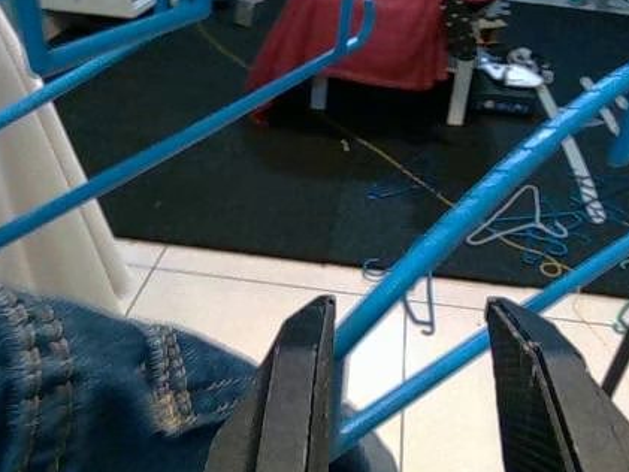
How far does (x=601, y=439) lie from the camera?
7.0cm

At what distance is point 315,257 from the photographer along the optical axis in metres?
1.192

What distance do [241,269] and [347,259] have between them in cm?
20.6

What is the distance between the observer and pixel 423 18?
1364 millimetres

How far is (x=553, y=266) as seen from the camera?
119.0 cm

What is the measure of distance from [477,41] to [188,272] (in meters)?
0.802

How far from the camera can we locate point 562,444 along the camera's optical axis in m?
0.070

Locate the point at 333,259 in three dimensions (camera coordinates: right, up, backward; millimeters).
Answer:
(39, -45, -1190)

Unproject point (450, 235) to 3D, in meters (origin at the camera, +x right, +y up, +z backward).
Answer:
(0.029, 0.000, -0.127)

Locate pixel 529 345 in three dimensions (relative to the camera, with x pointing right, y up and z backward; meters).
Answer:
(0.031, -0.016, -0.084)

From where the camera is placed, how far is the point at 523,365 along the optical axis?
3.28 inches

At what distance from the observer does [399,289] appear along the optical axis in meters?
0.120

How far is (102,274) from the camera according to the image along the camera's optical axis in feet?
3.120

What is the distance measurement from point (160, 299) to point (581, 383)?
1068 mm

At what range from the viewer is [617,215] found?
4.335ft
